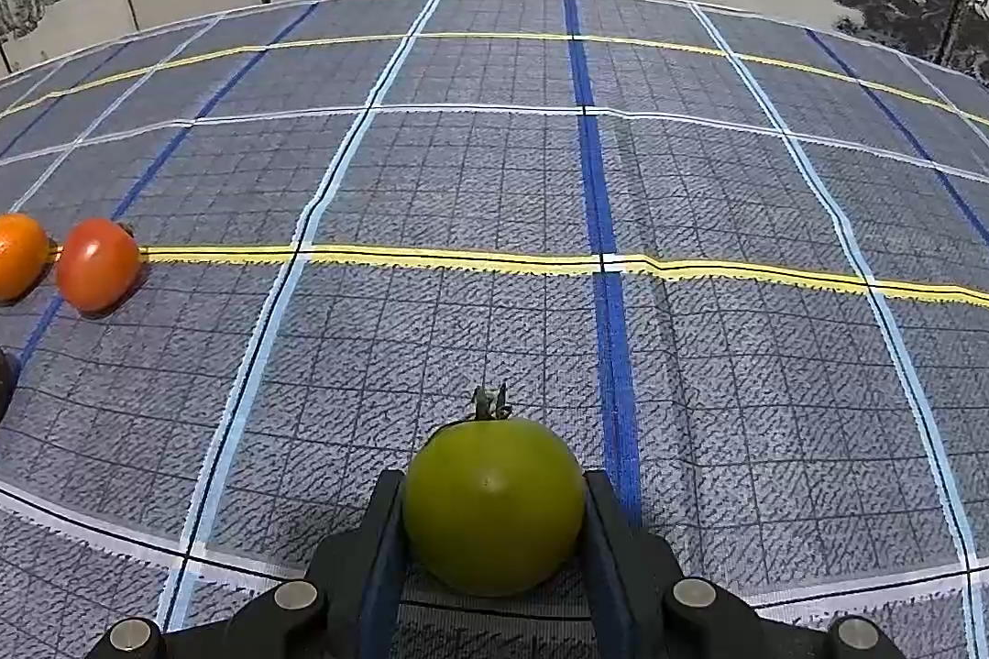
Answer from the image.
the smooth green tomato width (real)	36 mm
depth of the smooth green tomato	95 mm
